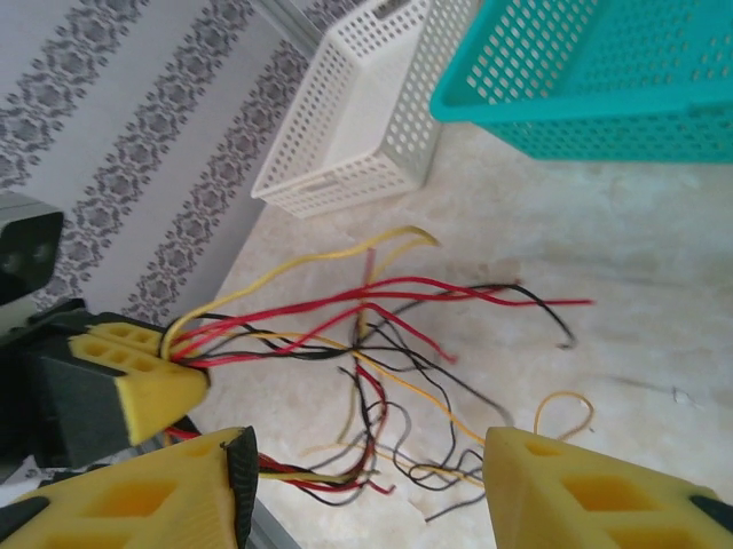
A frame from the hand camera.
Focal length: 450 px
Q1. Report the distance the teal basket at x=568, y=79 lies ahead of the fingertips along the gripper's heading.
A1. 37.6 centimeters

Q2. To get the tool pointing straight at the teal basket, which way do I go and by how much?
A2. right 18.5 centimeters, up 6.0 centimeters

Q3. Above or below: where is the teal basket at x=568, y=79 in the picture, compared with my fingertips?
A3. above

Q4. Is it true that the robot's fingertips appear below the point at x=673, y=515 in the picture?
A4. no

